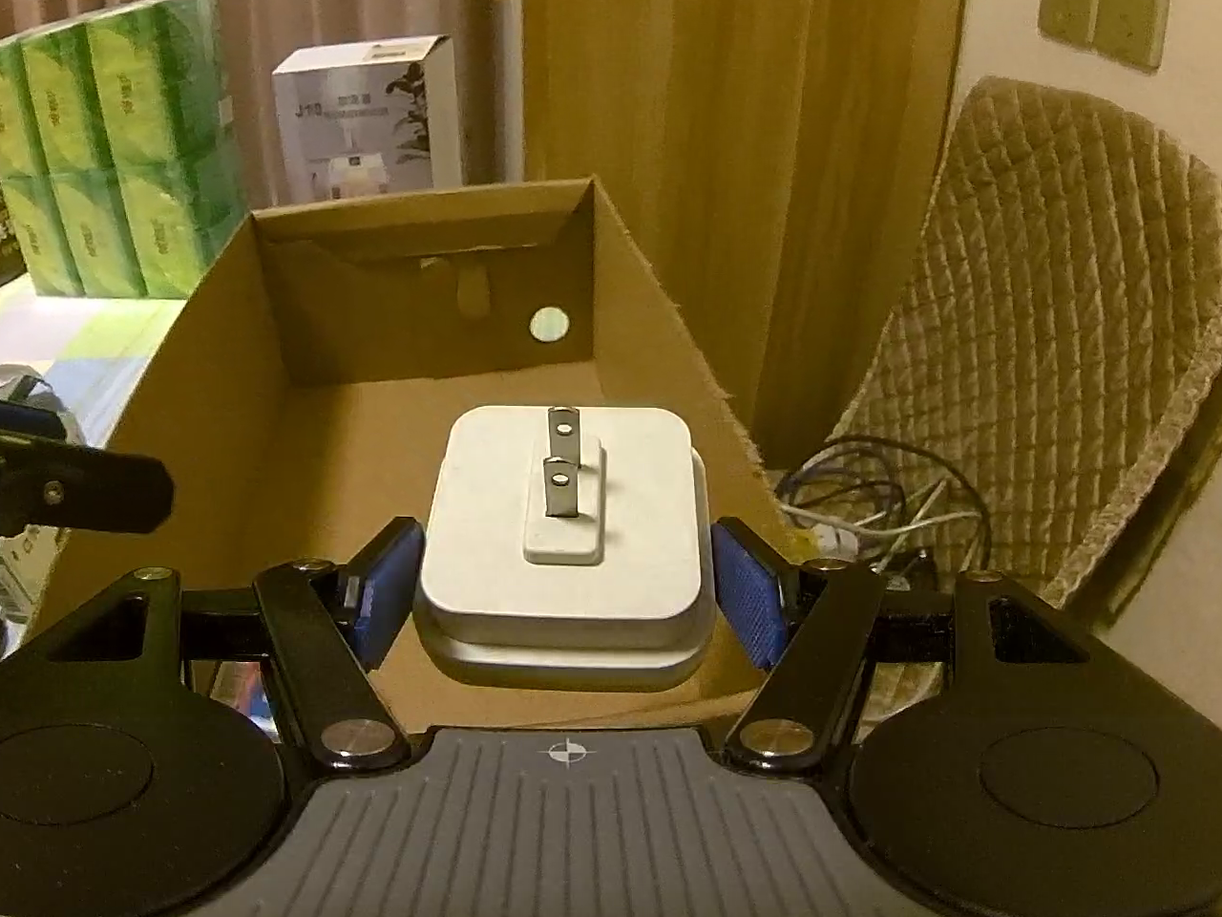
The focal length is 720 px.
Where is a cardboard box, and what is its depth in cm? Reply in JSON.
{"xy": [364, 115], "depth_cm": 54.4}
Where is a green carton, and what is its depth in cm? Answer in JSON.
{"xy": [93, 214], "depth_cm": 53.0}
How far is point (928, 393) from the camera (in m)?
0.70
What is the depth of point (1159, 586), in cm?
43.9
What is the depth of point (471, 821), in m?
0.05
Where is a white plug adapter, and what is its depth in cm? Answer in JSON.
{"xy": [565, 567], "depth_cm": 12.1}
